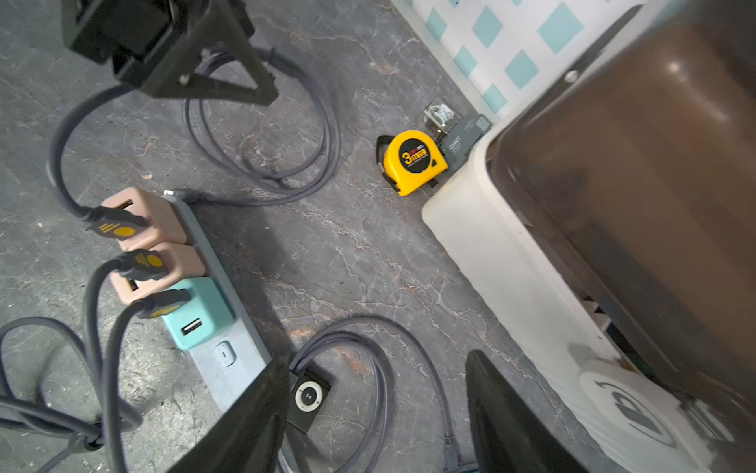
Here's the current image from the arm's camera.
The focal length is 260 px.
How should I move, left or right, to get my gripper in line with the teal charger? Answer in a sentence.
The teal charger lies to the gripper's left.
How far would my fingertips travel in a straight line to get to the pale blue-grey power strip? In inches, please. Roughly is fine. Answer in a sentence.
The distance separating the pale blue-grey power strip from the fingertips is 7 inches.
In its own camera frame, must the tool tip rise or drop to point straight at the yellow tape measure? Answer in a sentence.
Aiming the end effector at the yellow tape measure requires, in the camera image, a move up.
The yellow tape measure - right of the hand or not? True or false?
True.
